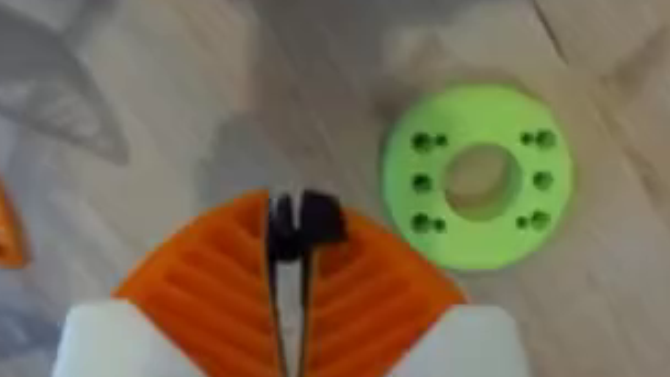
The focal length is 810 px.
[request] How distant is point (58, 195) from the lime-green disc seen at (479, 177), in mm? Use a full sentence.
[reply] A straight line from the lime-green disc seen at (479, 177) to point (58, 195) would be 204 mm long.
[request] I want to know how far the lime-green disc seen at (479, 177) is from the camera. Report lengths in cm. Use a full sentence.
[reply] The z-distance from the camera to the lime-green disc seen at (479, 177) is 40.0 cm.
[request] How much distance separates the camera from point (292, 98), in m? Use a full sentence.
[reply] The range from the camera to point (292, 98) is 0.385 m.
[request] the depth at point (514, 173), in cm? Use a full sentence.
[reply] In this image, the depth of point (514, 173) is roughly 39.3 cm.
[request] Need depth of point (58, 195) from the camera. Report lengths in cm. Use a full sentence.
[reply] Measured from the camera, point (58, 195) is 38.0 cm away.
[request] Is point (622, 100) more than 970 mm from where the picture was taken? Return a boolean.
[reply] false
